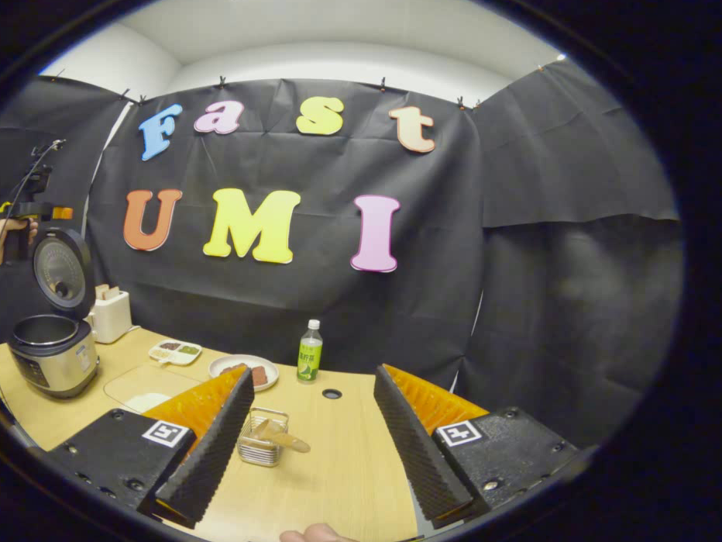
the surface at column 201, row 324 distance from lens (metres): 0.78
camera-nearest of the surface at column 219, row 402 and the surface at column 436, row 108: surface at column 219, row 402
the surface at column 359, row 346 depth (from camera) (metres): 0.90
